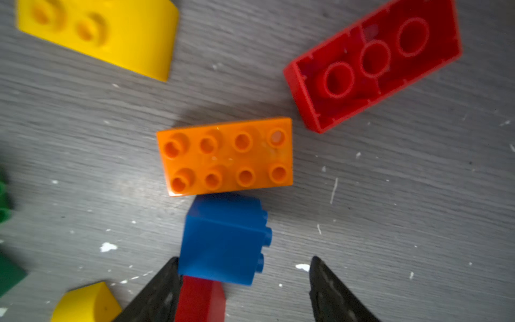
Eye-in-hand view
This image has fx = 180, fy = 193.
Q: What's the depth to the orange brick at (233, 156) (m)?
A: 0.08
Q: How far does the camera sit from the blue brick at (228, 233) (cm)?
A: 8
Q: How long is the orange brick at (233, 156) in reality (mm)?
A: 60
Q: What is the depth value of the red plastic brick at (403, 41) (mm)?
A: 82
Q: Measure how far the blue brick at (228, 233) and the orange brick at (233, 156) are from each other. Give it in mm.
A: 32
